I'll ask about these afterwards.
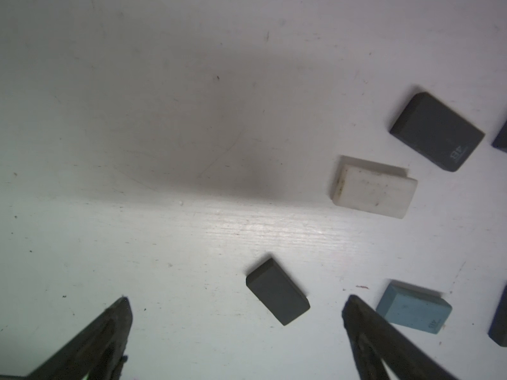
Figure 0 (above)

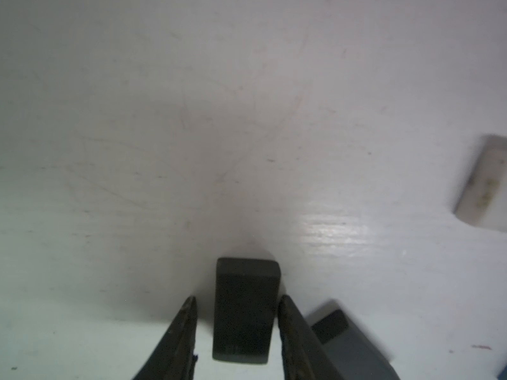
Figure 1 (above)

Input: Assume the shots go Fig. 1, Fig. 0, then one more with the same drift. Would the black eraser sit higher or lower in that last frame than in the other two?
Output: higher
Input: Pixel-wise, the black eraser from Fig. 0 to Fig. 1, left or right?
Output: left
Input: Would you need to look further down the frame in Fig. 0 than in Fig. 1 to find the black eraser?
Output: no
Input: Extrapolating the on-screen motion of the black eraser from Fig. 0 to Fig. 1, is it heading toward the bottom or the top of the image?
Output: the bottom
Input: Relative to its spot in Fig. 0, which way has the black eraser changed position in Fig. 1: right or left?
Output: left
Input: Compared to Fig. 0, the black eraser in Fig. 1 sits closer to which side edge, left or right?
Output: left
